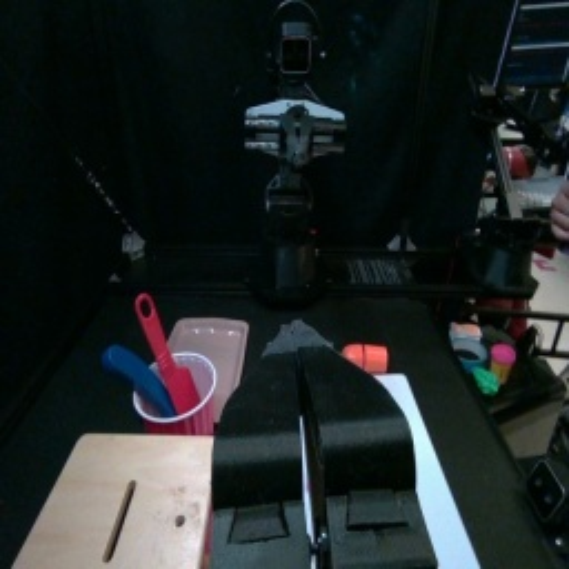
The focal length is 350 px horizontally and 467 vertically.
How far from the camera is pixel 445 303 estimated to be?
2.201ft

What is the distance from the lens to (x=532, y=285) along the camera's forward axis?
1.975 ft

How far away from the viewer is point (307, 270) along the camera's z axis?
2.286 feet

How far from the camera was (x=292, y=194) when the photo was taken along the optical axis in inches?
25.35

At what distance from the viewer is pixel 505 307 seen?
62.8 cm

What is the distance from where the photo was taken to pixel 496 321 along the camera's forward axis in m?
0.644

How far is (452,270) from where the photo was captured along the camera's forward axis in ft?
2.472

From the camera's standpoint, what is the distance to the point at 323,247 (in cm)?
87.8

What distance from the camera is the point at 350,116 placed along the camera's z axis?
2.513 ft
